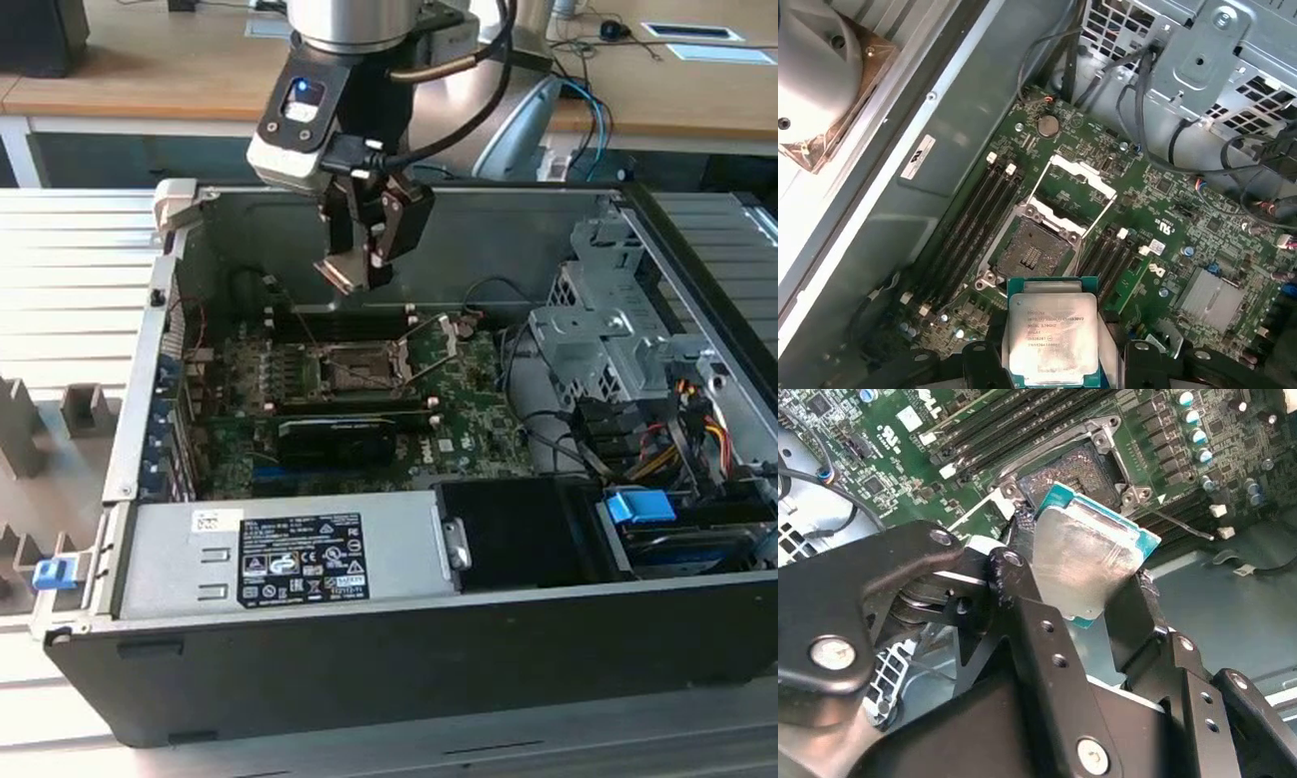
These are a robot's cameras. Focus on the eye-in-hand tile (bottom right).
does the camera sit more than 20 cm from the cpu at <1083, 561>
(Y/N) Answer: N
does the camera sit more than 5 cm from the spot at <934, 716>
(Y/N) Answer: Y
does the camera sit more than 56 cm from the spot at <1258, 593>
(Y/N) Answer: N
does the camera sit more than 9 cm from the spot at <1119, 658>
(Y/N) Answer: Y
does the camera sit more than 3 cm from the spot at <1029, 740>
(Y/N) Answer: Y
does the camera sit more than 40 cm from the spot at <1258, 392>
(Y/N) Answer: N
